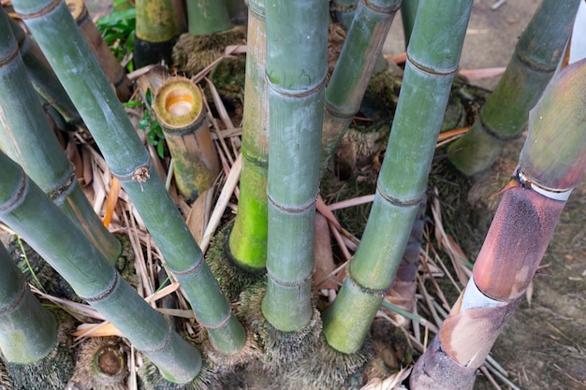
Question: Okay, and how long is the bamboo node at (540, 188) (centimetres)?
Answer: 7.3 cm

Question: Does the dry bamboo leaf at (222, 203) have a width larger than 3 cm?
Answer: no

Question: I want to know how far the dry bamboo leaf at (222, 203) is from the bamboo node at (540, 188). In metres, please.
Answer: 0.644 m

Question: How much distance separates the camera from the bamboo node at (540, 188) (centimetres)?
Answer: 104.9 cm

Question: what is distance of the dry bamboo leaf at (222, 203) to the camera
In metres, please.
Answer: 1.527 m

